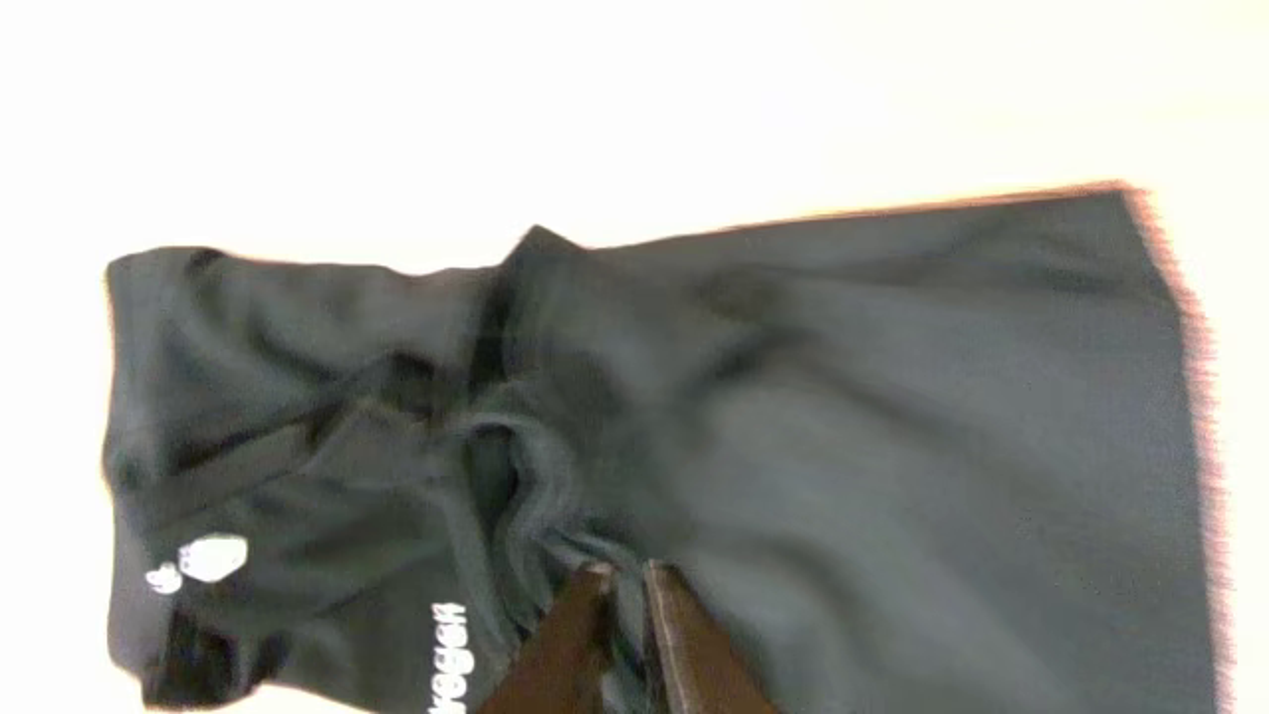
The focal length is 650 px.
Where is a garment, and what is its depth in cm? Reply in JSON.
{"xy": [839, 409], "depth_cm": 18.4}
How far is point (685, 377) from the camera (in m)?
0.195
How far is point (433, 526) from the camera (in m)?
0.217
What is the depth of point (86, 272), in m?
0.311
